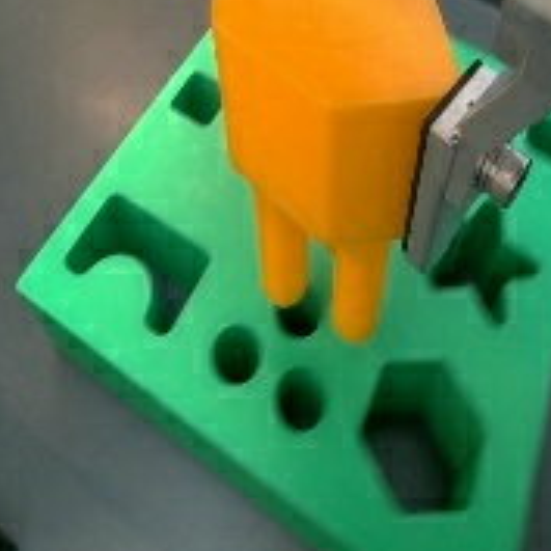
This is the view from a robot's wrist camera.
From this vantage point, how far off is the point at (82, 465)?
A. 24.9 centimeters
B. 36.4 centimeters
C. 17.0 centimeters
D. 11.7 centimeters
A. 24.9 centimeters
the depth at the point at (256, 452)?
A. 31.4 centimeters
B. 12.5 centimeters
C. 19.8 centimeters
C. 19.8 centimeters
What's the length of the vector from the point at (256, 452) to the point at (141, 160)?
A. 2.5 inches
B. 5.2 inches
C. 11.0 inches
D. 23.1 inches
B. 5.2 inches
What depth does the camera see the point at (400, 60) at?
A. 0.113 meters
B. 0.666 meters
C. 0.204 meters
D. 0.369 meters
A. 0.113 meters
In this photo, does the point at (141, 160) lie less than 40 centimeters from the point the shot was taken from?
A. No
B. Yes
B. Yes
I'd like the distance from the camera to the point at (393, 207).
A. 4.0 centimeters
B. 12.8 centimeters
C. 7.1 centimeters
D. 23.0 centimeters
B. 12.8 centimeters
